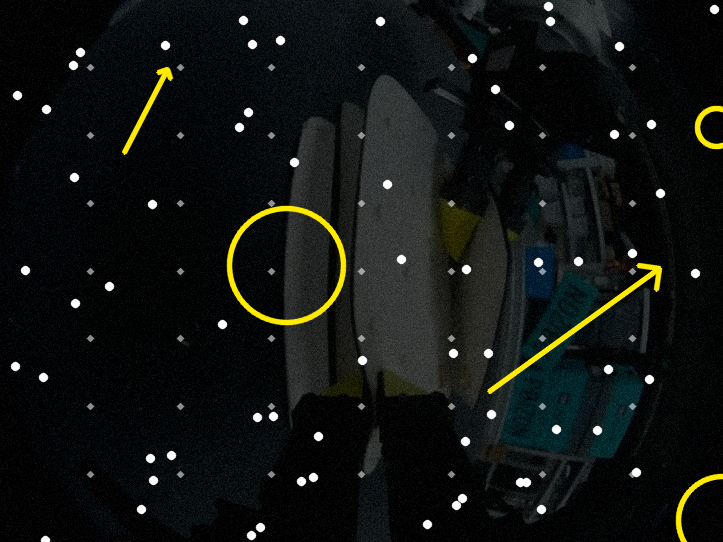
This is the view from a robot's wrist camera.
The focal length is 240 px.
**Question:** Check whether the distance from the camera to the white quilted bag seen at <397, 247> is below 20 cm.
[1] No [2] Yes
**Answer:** 2

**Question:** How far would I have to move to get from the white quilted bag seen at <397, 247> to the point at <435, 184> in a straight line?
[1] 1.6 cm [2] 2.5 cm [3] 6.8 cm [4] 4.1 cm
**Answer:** 3

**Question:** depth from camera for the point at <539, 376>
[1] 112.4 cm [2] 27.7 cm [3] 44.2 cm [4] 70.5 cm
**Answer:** 4

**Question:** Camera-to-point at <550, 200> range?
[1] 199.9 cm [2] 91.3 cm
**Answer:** 1

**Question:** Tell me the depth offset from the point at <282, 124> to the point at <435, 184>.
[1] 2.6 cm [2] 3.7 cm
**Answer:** 2

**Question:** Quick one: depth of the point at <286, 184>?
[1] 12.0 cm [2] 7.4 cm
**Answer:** 1

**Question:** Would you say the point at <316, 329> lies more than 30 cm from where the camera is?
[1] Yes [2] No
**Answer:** 2

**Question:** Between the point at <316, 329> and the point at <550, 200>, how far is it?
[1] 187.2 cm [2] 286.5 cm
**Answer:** 2

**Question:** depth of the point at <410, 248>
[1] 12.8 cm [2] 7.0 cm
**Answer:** 1

